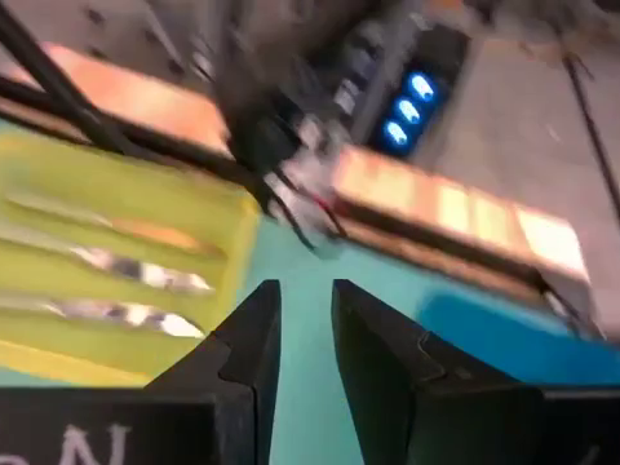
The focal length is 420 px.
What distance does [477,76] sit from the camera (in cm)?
285.6

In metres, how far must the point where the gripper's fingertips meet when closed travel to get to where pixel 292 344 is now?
0.264

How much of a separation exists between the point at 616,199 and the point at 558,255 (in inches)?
83.88

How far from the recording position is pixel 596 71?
3.371 meters

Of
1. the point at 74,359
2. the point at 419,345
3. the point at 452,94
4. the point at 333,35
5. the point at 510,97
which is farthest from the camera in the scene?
the point at 510,97

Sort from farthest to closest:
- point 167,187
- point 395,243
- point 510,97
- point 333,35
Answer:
point 510,97 > point 395,243 > point 167,187 > point 333,35

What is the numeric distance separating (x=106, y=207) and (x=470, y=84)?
2824mm

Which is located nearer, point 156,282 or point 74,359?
point 74,359

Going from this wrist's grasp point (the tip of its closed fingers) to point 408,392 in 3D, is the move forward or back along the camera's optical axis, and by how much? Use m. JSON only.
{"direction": "back", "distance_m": 0.045}

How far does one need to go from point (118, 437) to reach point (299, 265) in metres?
0.386

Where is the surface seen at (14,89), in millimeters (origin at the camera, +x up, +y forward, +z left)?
(168, 461, 347)

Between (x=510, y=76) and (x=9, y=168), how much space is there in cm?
324.2

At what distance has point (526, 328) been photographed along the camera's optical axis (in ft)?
1.193

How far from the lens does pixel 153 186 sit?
0.379m

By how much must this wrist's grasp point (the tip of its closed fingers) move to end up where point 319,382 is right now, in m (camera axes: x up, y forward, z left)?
(-0.105, 0.237, -0.007)

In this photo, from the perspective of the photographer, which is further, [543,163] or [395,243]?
[543,163]

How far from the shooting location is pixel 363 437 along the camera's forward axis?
0.086 m

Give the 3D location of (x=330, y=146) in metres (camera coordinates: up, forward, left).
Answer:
(0.107, 0.528, -0.024)

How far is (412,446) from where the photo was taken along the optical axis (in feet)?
0.212

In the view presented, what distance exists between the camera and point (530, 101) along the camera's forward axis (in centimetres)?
279.5

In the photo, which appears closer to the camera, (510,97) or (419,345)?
(419,345)

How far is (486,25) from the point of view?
355.2 centimetres

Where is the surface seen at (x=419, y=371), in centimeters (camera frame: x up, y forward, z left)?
(-2.1, 6.5, -1.6)

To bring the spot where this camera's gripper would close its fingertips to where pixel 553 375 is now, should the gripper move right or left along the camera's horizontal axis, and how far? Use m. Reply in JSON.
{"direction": "right", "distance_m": 0.217}

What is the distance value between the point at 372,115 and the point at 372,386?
5.132ft

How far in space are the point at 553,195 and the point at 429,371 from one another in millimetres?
2397

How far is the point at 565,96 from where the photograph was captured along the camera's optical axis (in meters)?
2.970
